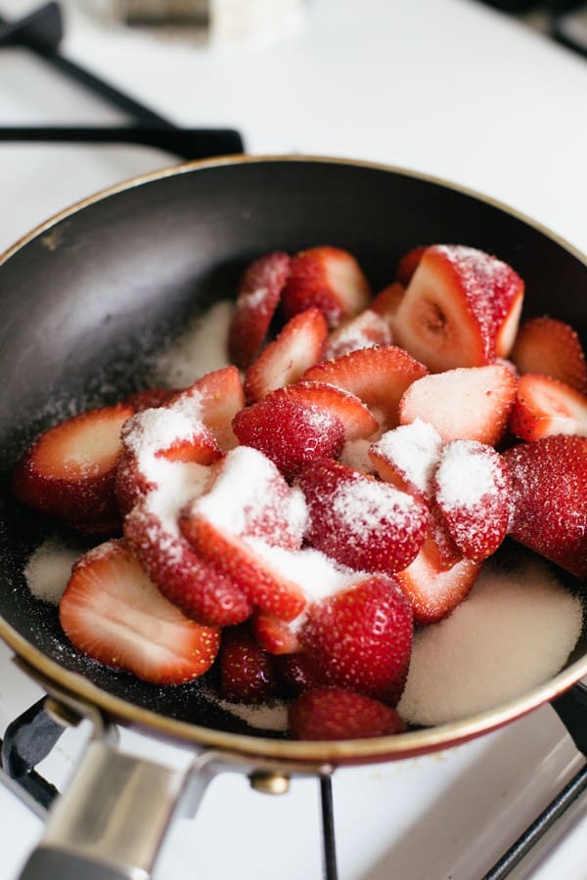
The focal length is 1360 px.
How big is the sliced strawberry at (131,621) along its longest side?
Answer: 4.0 centimetres
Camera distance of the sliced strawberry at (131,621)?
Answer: 33.2 centimetres
